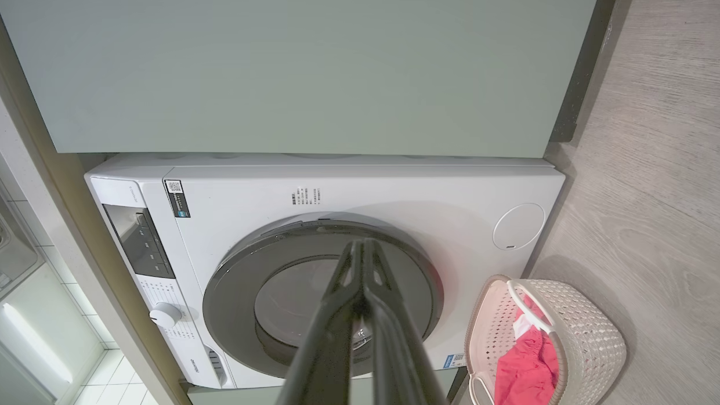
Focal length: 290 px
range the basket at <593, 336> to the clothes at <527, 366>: 166 mm
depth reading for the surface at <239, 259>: 485 mm
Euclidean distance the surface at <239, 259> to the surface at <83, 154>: 312 mm
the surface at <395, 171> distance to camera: 497 mm
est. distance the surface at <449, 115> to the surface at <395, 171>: 124 mm
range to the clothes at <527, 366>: 528 mm
